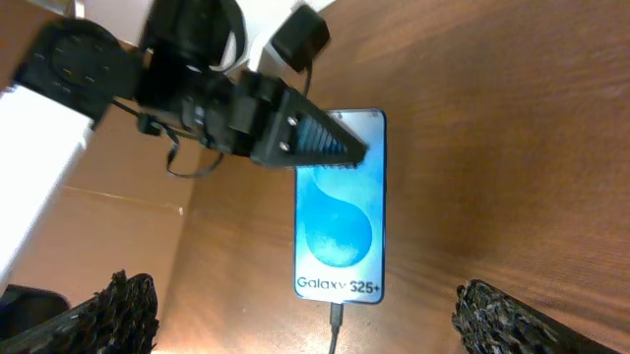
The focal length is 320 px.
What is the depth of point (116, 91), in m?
0.24
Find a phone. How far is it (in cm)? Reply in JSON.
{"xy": [340, 192], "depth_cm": 26.0}
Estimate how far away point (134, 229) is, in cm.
86.3
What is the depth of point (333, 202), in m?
0.26
